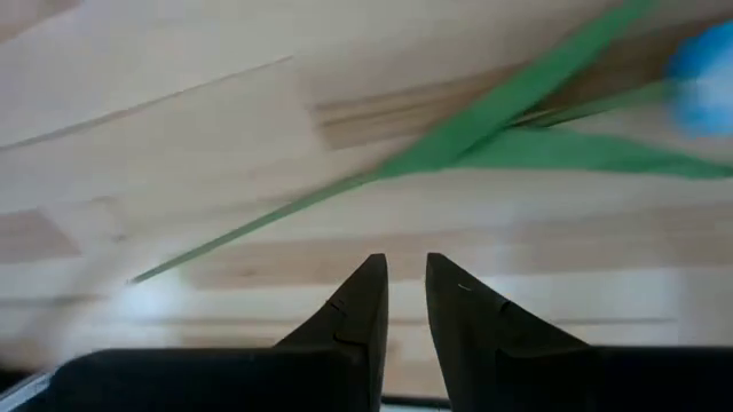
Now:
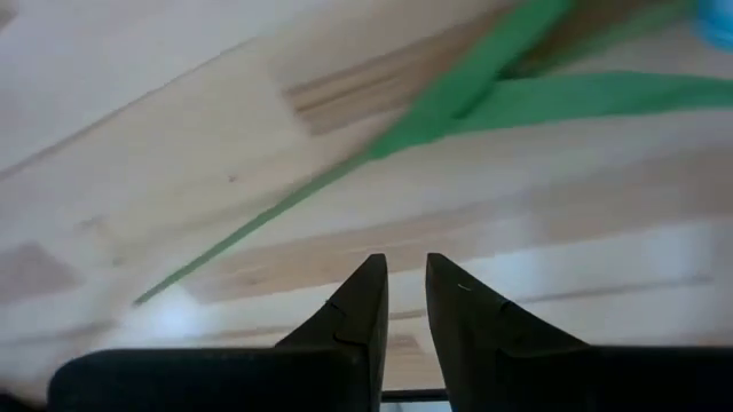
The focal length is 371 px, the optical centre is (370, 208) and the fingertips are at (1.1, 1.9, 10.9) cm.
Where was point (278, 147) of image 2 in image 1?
[296, 155]
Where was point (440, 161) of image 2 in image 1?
[445, 187]
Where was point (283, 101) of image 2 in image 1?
[307, 115]
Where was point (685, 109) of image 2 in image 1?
[665, 174]
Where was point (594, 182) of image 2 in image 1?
[582, 224]
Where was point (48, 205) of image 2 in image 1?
[61, 177]
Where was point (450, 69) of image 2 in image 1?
[465, 110]
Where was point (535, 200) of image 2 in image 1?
[526, 233]
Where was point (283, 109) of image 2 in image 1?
[306, 122]
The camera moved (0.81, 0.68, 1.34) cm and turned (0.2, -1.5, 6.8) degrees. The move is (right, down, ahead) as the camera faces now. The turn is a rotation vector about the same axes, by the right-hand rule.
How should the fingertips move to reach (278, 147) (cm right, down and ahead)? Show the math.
Same point in image 1: (296, 155)
Lens distortion: small
With the camera's turn undone = (296, 155) rotated by (-0.2, 1.5, -6.8) degrees = (300, 165)
Parallax in x = 300 - 278 = 22 px
Pixels from centre = 300 - 370 = -70 px
Depth = (focal length * move right - pixels from centre * move ahead) / parallax = (371 * 0.81 - (-70) * 1.34) / 22 = (300.51 - (-93.8)) / 22 = 394.31 / 22 = 17.9 cm
Right of the camera = (x - centre x) * depth / focal length = (278 - 370) * 17.9 / 371 = -4.4 cm
Down from the camera = (y - centre y) * depth / focal length = (147 - 208) * 17.9 / 371 = -2.9 cm
From the fingertips = (right, down, depth) - fingertips = (-4.4, -2.9, 17.9) - (1.1, 1.9, 10.9) = (-5.5, -4.8, 7.0) cm
Would closing now pinch that exact spot? no
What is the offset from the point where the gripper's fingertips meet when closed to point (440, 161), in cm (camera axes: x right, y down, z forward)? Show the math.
Same point in image 1: (445, 187)
Lens distortion: small
With the camera's turn undone = (445, 187) rotated by (-0.2, 1.5, -6.8) degrees = (452, 179)
Parallax in y = 179 - 161 = 18 px
Pixels from centre = 179 - 208 = -29 px
Depth = (focal length * move down - pixels from centre * move ahead) / parallax = (371 * 0.68 - (-29) * 1.34) / 18 = (252.28 - (-38.86)) / 18 = 291.14 / 18 = 16.2 cm
Right of the camera = (x - centre x) * depth / focal length = (440 - 370) * 16.2 / 371 = 3.1 cm
Down from the camera = (y - centre y) * depth / focal length = (161 - 208) * 16.2 / 371 = -2.1 cm
From the fingertips = (right, down, depth) - fingertips = (3.1, -2.1, 16.2) - (1.1, 1.9, 10.9) = (2.0, -4.0, 5.3) cm
Would closing now pinch that exact spot? no
